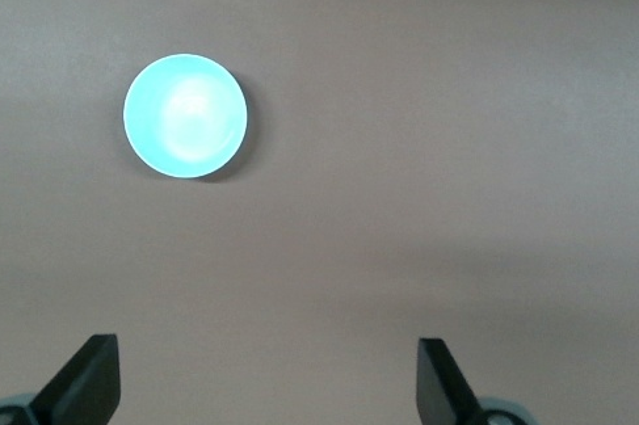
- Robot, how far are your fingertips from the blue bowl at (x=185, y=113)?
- 15.8 in
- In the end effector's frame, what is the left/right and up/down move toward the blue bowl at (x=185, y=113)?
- left: 4.4 in and up: 2.8 in
